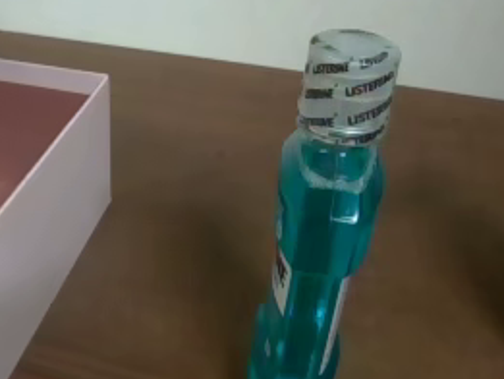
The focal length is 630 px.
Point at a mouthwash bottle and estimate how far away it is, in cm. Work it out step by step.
Location: (331, 180)
Edge pixels: (277, 228), (369, 242)
Span in pixels = √((369 − 277)² + (242 − 228)²) = 93 px
Real span ≈ 3.2 cm
Depth = focal length × real span / span in pixels = 630 × 3.2 / 93 = 21.7 cm
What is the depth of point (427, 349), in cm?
32.7
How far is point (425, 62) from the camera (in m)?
0.599
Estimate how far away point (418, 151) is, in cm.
50.6
